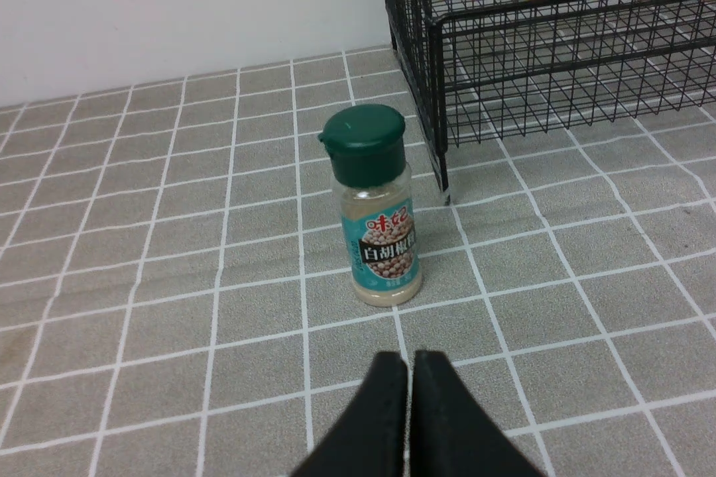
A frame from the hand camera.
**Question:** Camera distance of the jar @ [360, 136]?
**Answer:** The camera's distance to the jar @ [360, 136] comes out to 25.3 cm.

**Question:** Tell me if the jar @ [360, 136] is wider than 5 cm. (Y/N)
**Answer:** N

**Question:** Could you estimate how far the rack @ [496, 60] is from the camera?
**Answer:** The distance from the camera to the rack @ [496, 60] is 50.5 cm.

